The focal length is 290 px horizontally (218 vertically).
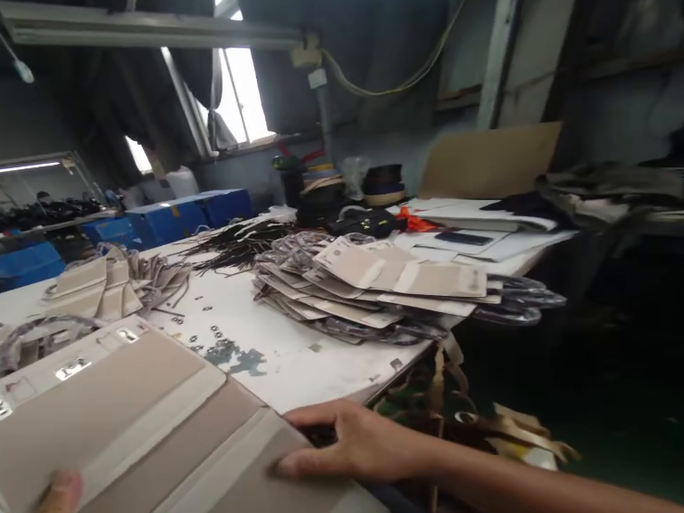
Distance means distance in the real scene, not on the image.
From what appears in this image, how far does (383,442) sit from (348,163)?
1.783m

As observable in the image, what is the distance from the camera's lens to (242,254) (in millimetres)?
1249

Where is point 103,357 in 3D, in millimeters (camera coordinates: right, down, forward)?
(-249, 142, 239)

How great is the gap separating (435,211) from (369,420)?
4.216 ft

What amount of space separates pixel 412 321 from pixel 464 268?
23.8 centimetres

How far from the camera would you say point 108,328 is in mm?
269

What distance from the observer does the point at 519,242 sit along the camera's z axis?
3.653 ft

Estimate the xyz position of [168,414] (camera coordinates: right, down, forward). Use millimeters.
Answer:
(-155, 192, 214)

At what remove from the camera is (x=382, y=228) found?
4.257ft

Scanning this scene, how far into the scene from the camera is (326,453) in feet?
0.764

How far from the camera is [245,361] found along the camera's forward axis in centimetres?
55.8

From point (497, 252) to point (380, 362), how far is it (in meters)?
0.694

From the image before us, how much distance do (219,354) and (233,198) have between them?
2.499 m

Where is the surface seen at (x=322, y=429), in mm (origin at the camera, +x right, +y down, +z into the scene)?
(-18, 214, 252)

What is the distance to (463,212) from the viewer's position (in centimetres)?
136.8

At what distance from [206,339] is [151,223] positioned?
216.2 centimetres

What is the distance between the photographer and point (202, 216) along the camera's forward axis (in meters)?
2.472

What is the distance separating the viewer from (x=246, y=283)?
3.146 feet
